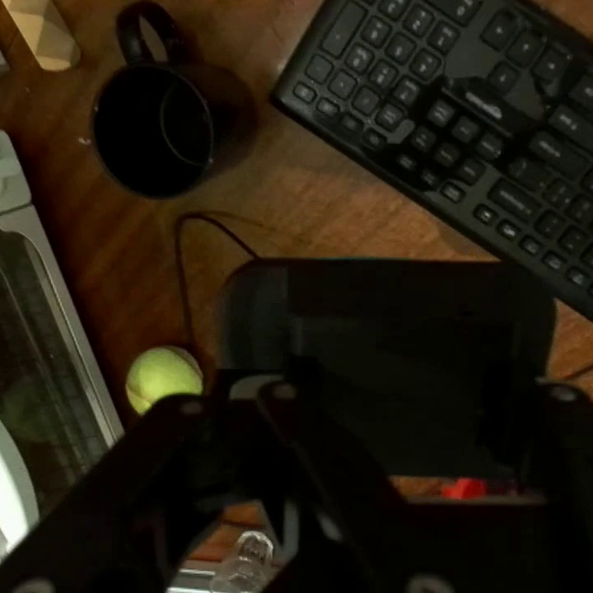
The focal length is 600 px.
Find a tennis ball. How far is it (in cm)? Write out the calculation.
Location: (165, 375)
Opposite edges: (126, 388), (197, 364)
Span in the image = sqrt((197 - 126)^2 + (388 - 364)^2) = 75 px
Physical span ≈ 6.0 cm
Depth = focal length * physical span / span in the image = 600 * 6.0 / 75 = 48.0 cm
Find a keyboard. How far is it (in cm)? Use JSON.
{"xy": [458, 91], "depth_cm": 38.7}
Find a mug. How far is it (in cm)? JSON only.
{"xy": [173, 118], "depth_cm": 44.6}
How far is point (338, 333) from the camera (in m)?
0.146
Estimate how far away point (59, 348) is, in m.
0.515
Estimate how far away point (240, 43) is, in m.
0.426
